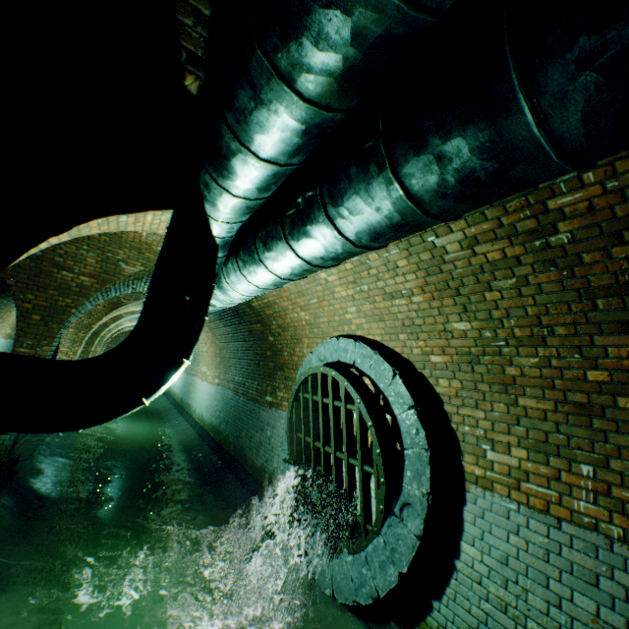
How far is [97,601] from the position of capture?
12.7 ft

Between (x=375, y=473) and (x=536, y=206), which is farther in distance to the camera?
(x=375, y=473)

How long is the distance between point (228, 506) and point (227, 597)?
2540 mm

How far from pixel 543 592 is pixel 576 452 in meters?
1.15

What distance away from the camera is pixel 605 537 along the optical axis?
230 centimetres

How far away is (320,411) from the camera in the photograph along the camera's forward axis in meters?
4.84

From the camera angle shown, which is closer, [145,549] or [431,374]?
[431,374]

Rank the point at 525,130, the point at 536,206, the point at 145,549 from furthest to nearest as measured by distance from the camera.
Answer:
the point at 145,549 > the point at 536,206 > the point at 525,130

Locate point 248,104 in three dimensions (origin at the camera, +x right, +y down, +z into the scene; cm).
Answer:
(-32, -101, 151)

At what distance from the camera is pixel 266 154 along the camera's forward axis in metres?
1.74

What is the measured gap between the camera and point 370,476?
4.07m

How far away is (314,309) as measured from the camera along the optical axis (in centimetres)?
543

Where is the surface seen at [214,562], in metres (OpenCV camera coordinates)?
(-1.54, 3.83, 4.85)

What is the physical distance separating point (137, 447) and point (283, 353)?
275 inches

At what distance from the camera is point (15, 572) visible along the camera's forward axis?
12.6 feet

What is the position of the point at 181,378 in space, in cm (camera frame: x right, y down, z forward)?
(-787, 380, 1858)

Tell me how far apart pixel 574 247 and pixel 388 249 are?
159 cm

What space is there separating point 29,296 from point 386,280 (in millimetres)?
6477

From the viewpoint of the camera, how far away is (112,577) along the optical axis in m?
4.33

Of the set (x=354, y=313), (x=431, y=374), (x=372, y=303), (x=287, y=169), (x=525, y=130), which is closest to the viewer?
(x=525, y=130)

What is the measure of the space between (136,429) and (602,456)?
14.3 meters

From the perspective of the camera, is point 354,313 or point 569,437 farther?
point 354,313

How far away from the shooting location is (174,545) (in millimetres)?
5324
